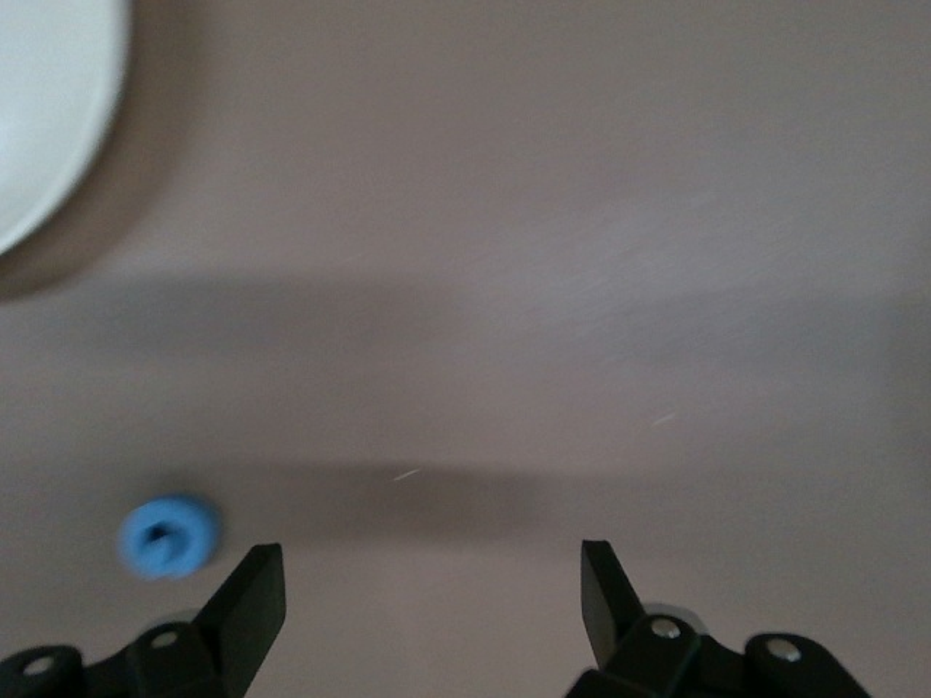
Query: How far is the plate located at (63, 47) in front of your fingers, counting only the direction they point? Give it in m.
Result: 0.053 meters.
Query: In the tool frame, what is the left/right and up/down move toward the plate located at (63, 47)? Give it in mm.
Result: 131 millimeters left, then 162 millimeters up.
